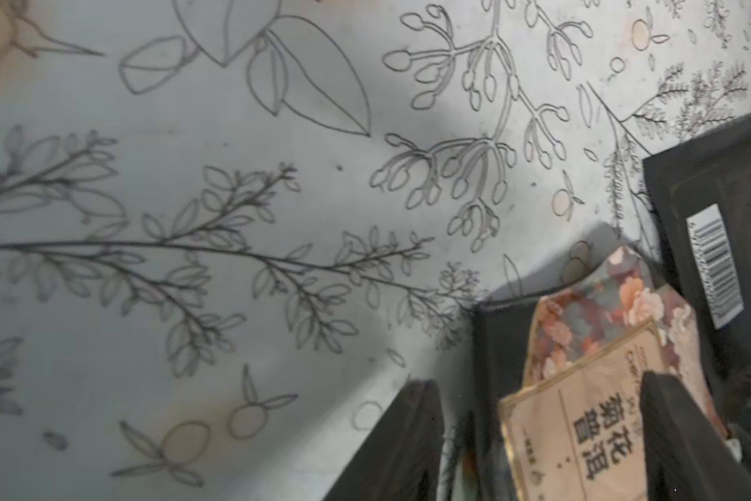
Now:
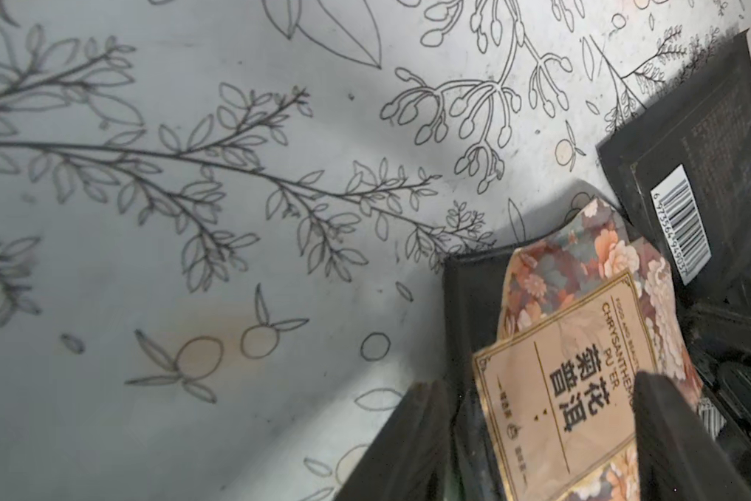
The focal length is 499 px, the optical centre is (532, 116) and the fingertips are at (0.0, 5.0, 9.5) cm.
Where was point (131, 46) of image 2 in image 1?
[112, 138]
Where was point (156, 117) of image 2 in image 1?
[139, 206]
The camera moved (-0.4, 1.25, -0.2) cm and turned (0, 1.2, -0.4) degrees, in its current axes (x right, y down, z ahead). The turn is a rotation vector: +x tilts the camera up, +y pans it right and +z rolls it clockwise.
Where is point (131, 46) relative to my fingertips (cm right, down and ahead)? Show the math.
Match in image 1: (112, 138)
Lens distortion: small
With the camera's turn undone = (112, 138) rotated by (0, -1.2, 0.4) degrees = (94, 135)
Parallax in y = 135 - 46 = 89 px
Pixels from centre = 135 - 116 = 19 px
Depth = (focal length · move down - pixels from centre · move ahead) / parallax = (499 · 1.25 - 19 · (-0.2)) / 89 = (623.75 - (-3.8)) / 89 = 627.55 / 89 = 7.1 cm
Right of the camera = (x - centre x) · depth / focal length = (131 - 532) · 7.1 / 499 = -5.7 cm
Down from the camera = (y - centre y) · depth / focal length = (46 - 116) · 7.1 / 499 = -1.0 cm
Offset = (right, down, depth) - fingertips = (-5.7, -1.0, 7.1) - (0.0, 5.0, 9.5) = (-5.7, -6.0, -2.4) cm
Would the fingertips close on that exact spot? no
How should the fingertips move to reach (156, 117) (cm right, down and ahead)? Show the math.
Match in image 1: (139, 206)
Lens distortion: small
With the camera's turn undone = (139, 206) rotated by (0, -1.2, 0.4) degrees = (121, 205)
Parallax in y = 205 - 117 = 88 px
Pixels from centre = 205 - 116 = 89 px
Depth = (focal length · move down - pixels from centre · move ahead) / parallax = (499 · 1.25 - 89 · (-0.2)) / 88 = (623.75 - (-17.8)) / 88 = 641.55 / 88 = 7.3 cm
Right of the camera = (x - centre x) · depth / focal length = (156 - 532) · 7.3 / 499 = -5.5 cm
Down from the camera = (y - centre y) · depth / focal length = (117 - 116) · 7.3 / 499 = 0.0 cm
Offset = (right, down, depth) - fingertips = (-5.5, 0.0, 7.3) - (0.0, 5.0, 9.5) = (-5.5, -5.0, -2.2) cm
Would the fingertips close on that exact spot? no
